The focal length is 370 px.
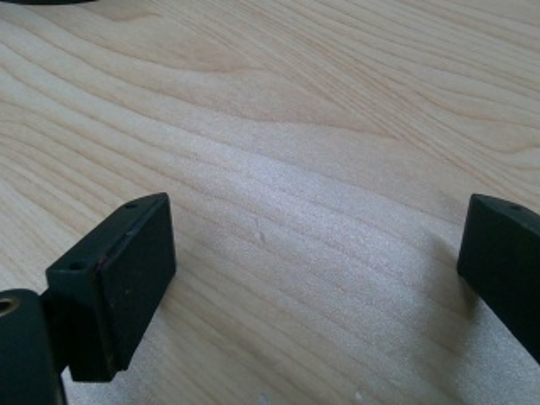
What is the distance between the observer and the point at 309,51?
0.456ft

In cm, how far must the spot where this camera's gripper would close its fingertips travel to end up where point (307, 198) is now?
0.8

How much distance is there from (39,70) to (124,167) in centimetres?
5.9

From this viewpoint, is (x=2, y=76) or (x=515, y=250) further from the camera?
(x=2, y=76)

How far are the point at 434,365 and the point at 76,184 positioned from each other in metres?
0.114

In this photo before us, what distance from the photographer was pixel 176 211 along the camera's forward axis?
11.1 centimetres

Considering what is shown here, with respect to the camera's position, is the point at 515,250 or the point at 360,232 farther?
the point at 360,232

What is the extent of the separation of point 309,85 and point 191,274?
3.04 inches

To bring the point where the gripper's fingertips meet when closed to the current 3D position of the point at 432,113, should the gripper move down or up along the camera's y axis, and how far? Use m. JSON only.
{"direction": "up", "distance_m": 0.037}

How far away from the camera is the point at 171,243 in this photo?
9.1 centimetres

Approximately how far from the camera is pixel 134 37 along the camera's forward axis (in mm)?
146

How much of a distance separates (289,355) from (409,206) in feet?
0.180

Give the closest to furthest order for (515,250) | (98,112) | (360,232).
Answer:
(515,250) < (360,232) < (98,112)

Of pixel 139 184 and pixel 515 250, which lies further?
pixel 139 184

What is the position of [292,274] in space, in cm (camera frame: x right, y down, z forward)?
(0.6, 2.0, 10.1)

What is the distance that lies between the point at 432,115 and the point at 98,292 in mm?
113

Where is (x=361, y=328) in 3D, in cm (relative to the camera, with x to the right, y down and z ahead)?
(2.4, 3.2, 9.3)

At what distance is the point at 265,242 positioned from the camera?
105 mm

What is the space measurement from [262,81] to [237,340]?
0.289 feet

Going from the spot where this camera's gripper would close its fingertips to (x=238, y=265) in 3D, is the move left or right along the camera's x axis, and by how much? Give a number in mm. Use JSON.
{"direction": "left", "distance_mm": 22}

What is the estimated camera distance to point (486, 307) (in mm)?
94

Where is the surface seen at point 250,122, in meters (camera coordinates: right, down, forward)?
(-0.006, -0.027, 0.125)

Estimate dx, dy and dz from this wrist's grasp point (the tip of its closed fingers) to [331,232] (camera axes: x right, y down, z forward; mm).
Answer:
(4, 2, -6)

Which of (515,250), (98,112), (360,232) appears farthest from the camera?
(98,112)

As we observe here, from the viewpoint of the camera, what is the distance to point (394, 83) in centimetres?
13.0

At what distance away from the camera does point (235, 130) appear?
0.405 ft

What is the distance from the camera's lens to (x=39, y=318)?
0.181ft
